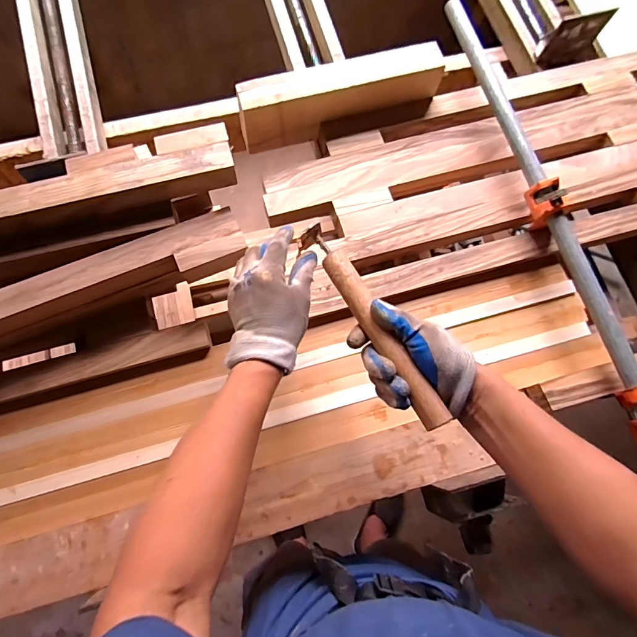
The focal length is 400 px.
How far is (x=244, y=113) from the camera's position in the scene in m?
0.675

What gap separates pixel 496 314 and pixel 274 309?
1.425ft

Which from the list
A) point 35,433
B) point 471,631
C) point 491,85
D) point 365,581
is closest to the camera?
point 471,631

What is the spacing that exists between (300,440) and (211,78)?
5.784ft

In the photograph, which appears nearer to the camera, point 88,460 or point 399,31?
point 88,460

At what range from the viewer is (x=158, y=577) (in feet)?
0.922

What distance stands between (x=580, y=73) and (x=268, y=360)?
2.862 ft

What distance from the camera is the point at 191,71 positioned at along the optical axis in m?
1.709

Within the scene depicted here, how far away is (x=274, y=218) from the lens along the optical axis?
70.3 cm

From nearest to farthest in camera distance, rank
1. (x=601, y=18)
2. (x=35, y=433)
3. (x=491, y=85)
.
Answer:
(x=35, y=433) < (x=491, y=85) < (x=601, y=18)

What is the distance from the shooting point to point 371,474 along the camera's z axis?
587 mm

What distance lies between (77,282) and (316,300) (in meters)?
0.346

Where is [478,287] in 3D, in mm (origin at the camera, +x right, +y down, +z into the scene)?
(268, -50, 698)

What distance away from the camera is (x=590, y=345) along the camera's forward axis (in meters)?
0.668

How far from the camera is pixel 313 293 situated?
642 mm

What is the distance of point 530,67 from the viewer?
913 mm

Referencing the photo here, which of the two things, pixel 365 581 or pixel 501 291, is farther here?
pixel 501 291

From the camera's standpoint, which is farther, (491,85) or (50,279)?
(491,85)

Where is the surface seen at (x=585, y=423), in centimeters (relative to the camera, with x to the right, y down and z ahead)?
(92.0, 37.0, 144.9)

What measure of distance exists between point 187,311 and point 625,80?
3.977 feet

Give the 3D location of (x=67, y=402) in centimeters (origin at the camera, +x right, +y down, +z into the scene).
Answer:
(-39.4, 13.3, 59.6)

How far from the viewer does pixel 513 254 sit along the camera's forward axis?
0.670 metres

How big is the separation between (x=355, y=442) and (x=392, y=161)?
0.497 metres
